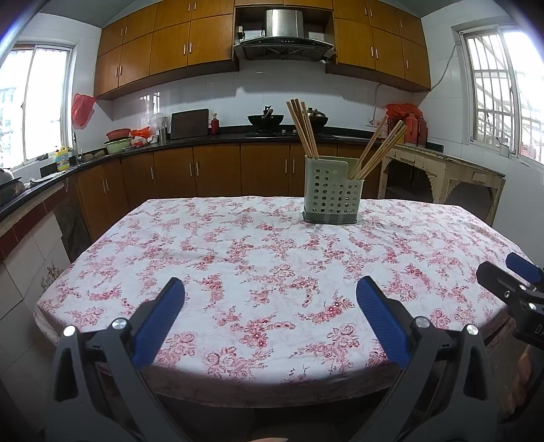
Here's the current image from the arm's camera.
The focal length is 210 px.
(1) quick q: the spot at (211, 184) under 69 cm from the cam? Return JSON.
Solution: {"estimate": false}
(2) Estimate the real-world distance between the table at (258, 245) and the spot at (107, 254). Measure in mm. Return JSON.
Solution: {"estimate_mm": 315}
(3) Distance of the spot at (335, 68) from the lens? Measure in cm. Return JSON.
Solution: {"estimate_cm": 154.4}
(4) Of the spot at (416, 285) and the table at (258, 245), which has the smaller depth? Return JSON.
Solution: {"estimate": "spot at (416, 285)"}
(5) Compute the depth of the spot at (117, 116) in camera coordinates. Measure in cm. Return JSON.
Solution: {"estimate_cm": 180.0}
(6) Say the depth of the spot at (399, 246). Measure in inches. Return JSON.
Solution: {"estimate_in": 14.5}
